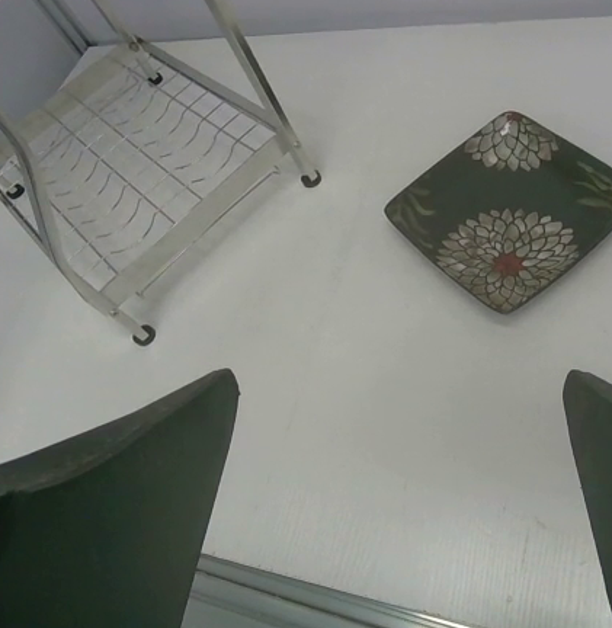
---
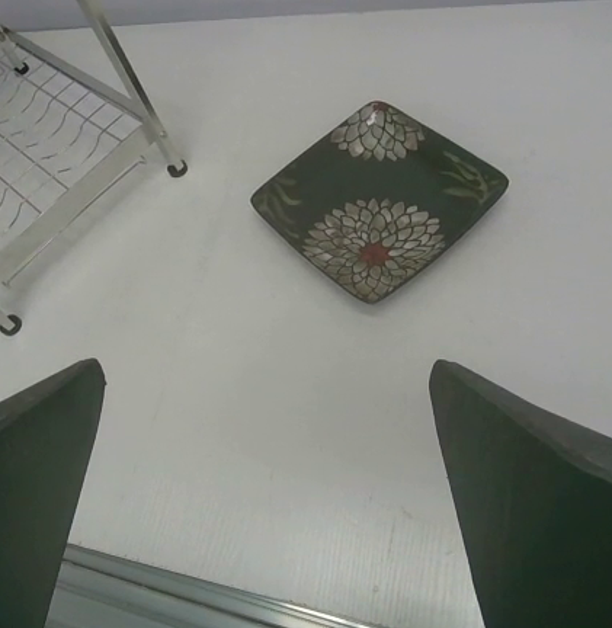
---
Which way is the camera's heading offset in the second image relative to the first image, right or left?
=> right
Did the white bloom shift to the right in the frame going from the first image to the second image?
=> no
